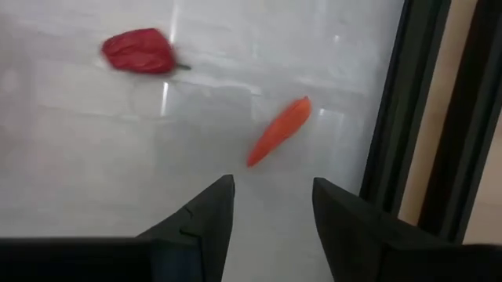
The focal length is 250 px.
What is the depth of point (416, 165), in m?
0.172
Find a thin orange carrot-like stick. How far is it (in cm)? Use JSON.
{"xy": [278, 131], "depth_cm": 16.3}
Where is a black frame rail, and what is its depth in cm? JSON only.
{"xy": [400, 110], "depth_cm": 16.5}
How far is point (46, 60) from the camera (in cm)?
15.1
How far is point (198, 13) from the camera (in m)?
0.156
